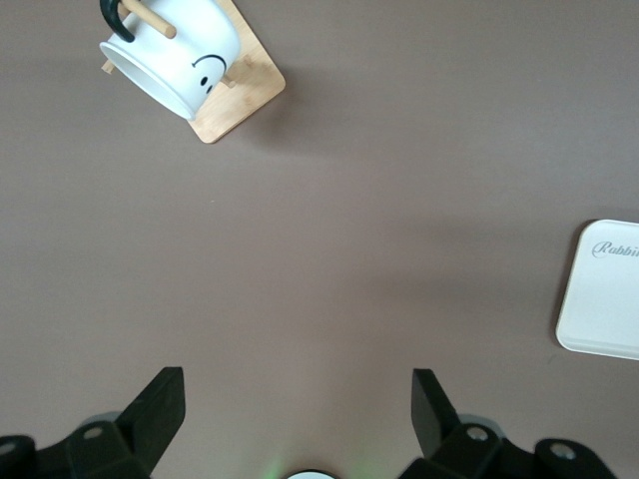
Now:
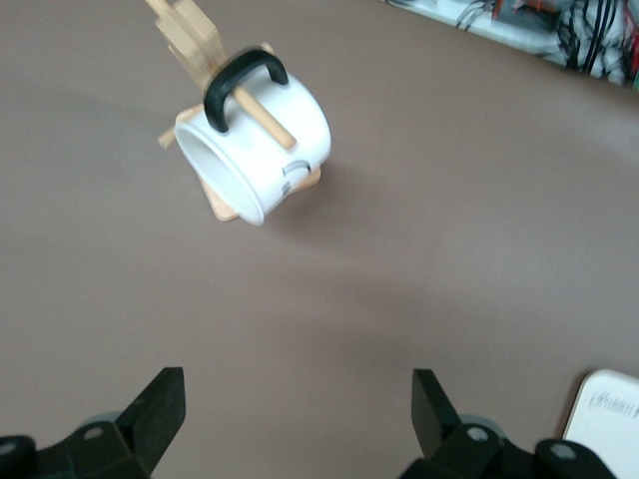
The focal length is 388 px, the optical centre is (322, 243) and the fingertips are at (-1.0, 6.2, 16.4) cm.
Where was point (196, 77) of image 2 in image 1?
out of view
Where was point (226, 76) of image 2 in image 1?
out of view
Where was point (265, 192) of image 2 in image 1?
[182, 87]
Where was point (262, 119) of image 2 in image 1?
[143, 14]
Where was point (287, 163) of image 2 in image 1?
[195, 58]
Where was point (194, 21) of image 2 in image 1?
out of view
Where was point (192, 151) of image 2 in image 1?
[128, 71]
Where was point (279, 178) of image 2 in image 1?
[191, 72]
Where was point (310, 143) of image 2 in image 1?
[208, 35]
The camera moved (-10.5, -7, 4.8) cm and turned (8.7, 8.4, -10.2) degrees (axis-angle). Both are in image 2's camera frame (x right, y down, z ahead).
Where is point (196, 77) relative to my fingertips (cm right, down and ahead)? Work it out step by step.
Match in image 1: out of view, so can't triangulate
Depth ≈ 25.1 cm
Right of the camera ≈ -8.3 cm
Down from the camera ≈ -10.9 cm
Offset = (right, down, depth) − fingertips = (-8.3, -10.9, 25.1) − (-1.0, 6.2, 16.4) = (-7.3, -17.1, 8.7) cm
Would closing now pinch that exact spot? no
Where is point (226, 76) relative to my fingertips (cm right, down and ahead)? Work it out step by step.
Match in image 1: out of view, so can't triangulate
Depth ≈ 23.3 cm
Right of the camera = (x − centre x) × depth ÷ focal length = (226 − 322) × 23.3 ÷ 388 = -5.8 cm
Down from the camera = (y − centre y) × depth ÷ focal length = (76 − 243) × 23.3 ÷ 388 = -10.0 cm
Offset = (right, down, depth) − fingertips = (-5.8, -10.0, 23.3) − (-1.0, 6.2, 16.4) = (-4.8, -16.2, 6.9) cm
Would closing now pinch that exact spot? no
